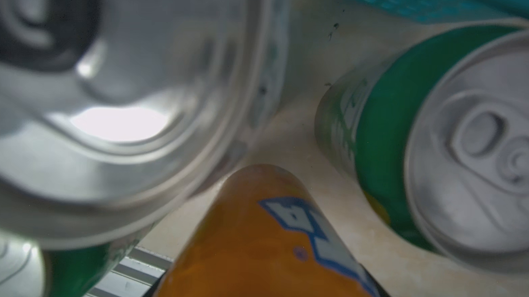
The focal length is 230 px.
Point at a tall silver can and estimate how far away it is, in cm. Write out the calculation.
Pixel: (500, 151)
Edges: (498, 38), (498, 272)
Size in the image = 272 − 38 = 234 px
Physical size ≈ 5.4 cm
Depth = focal length × physical size / size in the image = 230 × 5.4 / 234 = 5.3 cm
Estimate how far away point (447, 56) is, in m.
0.056
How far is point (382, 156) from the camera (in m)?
0.063
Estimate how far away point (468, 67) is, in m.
0.054
